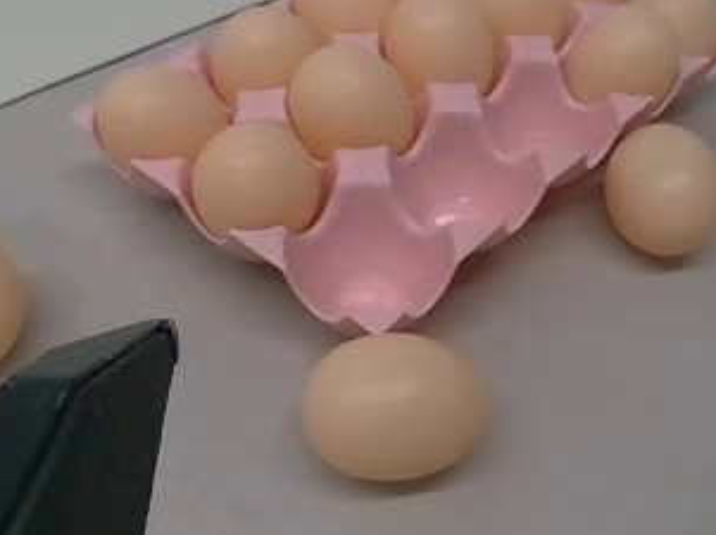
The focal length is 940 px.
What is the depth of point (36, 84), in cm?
35.2
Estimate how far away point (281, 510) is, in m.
0.232
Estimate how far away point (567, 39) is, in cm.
35.1
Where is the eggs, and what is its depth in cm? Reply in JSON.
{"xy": [391, 403], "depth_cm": 22.4}
